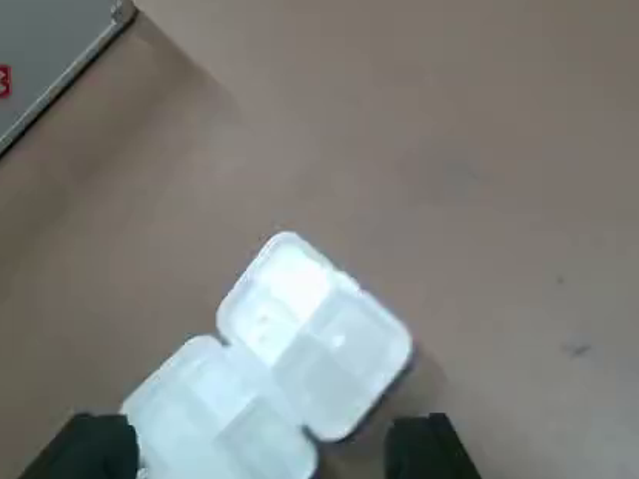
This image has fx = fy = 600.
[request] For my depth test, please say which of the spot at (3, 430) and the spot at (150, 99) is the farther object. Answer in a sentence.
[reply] That would be the spot at (150, 99).
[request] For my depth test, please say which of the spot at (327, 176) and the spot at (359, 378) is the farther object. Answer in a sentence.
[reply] That would be the spot at (327, 176).
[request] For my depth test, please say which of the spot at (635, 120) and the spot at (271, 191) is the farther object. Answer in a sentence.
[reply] That would be the spot at (271, 191).
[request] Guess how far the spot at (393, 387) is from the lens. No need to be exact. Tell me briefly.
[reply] Maybe 13 in.
